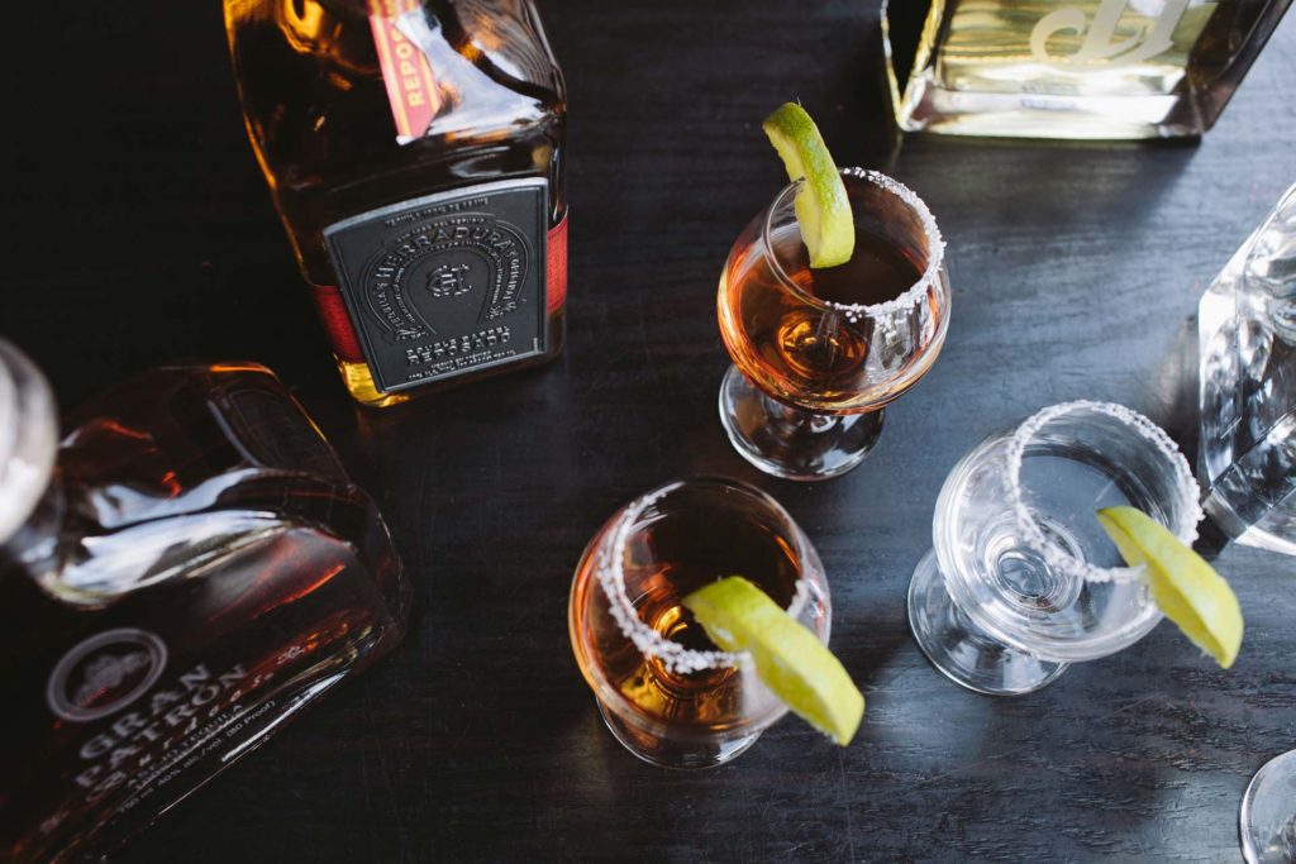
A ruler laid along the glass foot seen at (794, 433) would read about 5.1 cm.
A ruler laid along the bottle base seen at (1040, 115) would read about 10.9 cm.
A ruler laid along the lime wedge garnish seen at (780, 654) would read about 5.5 cm.
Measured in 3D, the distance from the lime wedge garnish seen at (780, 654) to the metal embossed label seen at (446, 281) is 16.3 cm.
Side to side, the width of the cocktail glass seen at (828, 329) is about 7.0 cm.
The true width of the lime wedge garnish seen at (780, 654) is 1.8 cm.
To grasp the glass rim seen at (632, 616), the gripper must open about 5.5 cm.
